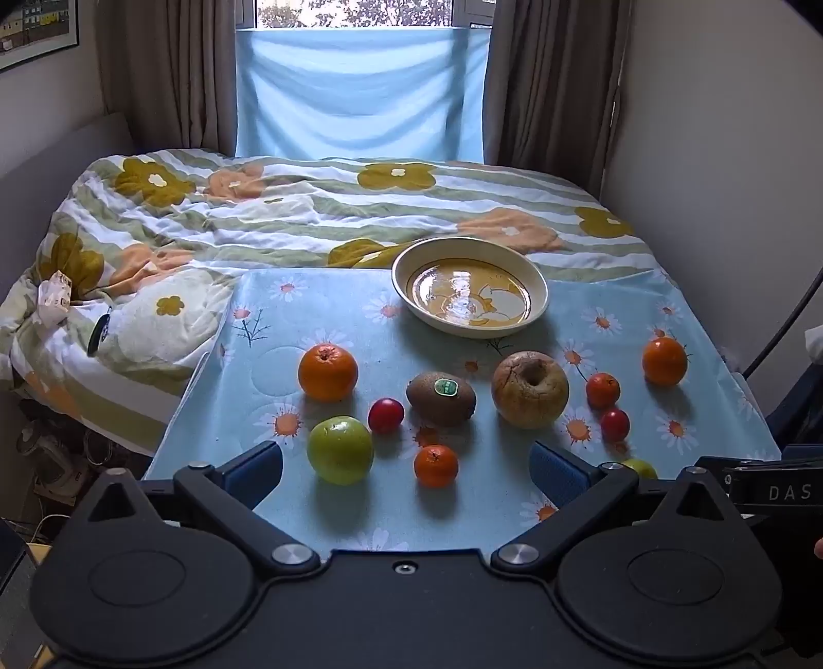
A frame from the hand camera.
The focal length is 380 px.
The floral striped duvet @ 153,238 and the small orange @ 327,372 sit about 946 millimetres from each other.
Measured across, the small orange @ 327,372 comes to 56 millimetres.
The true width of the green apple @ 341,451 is 51 millimetres.
